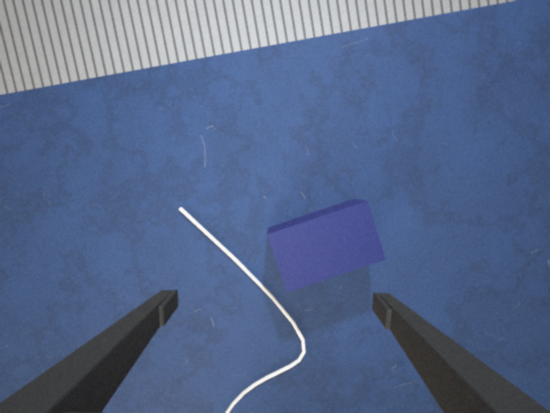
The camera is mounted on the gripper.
what depth is point (400,408) at
Measure in cm. Answer in a sentence.
From the viewpoint of this photo, point (400,408) is 25.6 cm away.

what depth is the block @ (326,243) at
Measure in cm. Answer in a sentence.
From the viewpoint of this photo, the block @ (326,243) is 20.7 cm away.

what depth is point (402,358) at
Measure in cm. Answer in a sentence.
From the viewpoint of this photo, point (402,358) is 25.2 cm away.

what depth is point (187,323) at
Measure in cm. Answer in a sentence.
From the viewpoint of this photo, point (187,323) is 24.8 cm away.

